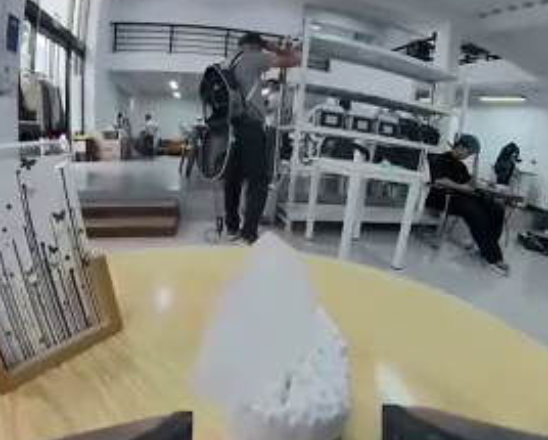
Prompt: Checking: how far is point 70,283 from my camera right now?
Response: 18.4 cm.

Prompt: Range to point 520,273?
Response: 256.5 cm.

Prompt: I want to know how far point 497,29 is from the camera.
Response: 320.2 cm.

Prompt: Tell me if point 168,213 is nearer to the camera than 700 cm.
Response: Yes.

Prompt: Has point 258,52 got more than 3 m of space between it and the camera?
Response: No.

